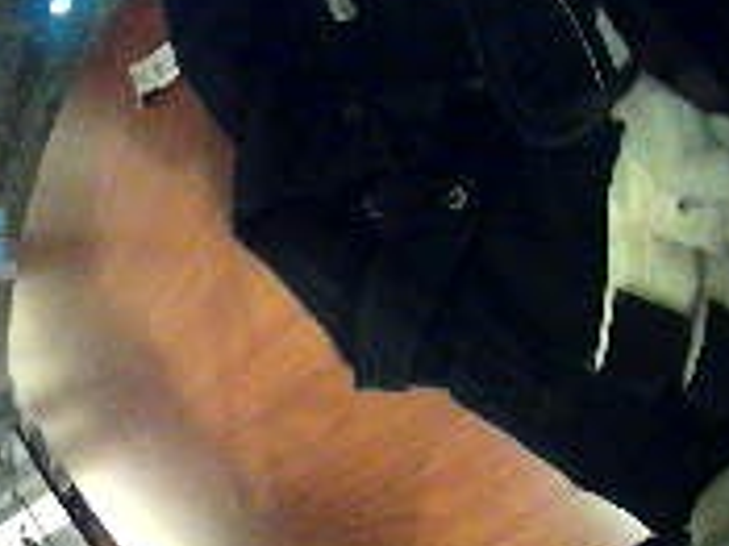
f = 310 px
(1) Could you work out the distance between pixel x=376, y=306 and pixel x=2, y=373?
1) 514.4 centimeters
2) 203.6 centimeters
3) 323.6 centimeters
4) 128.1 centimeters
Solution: 2
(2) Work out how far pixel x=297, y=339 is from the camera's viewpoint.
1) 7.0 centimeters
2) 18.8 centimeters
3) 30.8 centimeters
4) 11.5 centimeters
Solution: 2
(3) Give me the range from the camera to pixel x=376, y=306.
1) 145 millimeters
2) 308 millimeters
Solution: 1
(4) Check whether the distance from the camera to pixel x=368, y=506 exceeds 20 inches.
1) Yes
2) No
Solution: 2
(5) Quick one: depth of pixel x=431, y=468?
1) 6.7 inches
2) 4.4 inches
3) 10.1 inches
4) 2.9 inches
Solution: 1
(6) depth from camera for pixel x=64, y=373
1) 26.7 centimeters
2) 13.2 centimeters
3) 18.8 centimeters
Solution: 1
